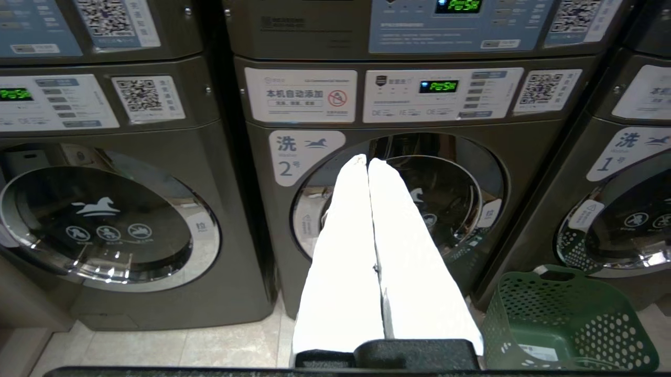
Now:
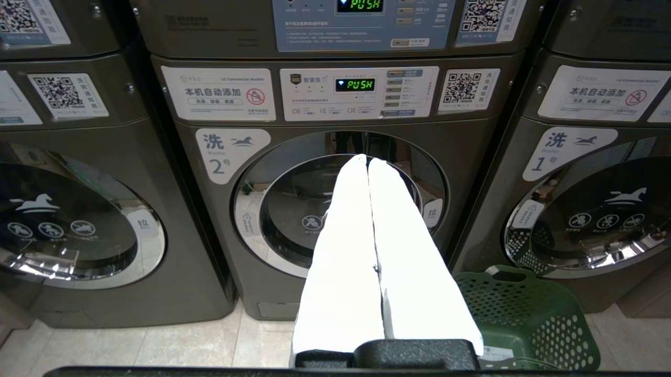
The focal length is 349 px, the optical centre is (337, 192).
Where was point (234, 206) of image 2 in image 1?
[295, 208]
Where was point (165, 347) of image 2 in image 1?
[207, 350]
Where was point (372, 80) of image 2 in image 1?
[455, 82]
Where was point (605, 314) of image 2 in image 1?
[644, 314]
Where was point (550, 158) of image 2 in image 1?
[618, 158]
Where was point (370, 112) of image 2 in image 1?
[448, 114]
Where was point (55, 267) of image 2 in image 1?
[111, 271]
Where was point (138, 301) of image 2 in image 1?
[183, 303]
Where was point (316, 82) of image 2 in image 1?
[400, 84]
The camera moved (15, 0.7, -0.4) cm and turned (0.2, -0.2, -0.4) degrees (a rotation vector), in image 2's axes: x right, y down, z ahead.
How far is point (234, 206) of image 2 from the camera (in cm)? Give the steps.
Same point in image 1: (295, 208)
Lens distortion: small
Corrected for the turn = (295, 208) rotated by (-0.2, 0.2, 0.4) degrees = (296, 209)
Shift in x = 296 - 234 = 62 px
Pixels from centre = 296 - 337 = -41 px
Depth = (focal length · move right - pixels from centre · move ahead) / shift = (349 · 15 - (-41) · (-0.4)) / 62 = (5235 - 16.4) / 62 = 5218.6 / 62 = 84.2 cm
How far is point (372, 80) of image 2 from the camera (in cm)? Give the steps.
Same point in image 1: (455, 82)
Lens distortion: small
Corrected for the turn = (455, 82) rotated by (-0.2, 0.2, 0.4) degrees = (457, 84)
Shift in x = 457 - 372 = 85 px
Pixels from centre = 457 - 337 = 120 px
Depth = (focal length · move right - pixels from centre · move ahead) / shift = (349 · 15 - 120 · (-0.4)) / 85 = (5235 - (-48)) / 85 = 5283 / 85 = 62.2 cm
